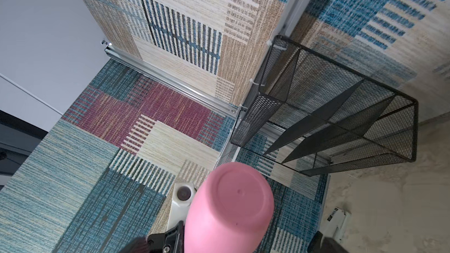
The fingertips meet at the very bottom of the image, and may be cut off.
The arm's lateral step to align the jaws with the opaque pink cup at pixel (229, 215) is 0.3 cm left.
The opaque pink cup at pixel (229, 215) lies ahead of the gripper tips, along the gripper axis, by 3.9 cm.
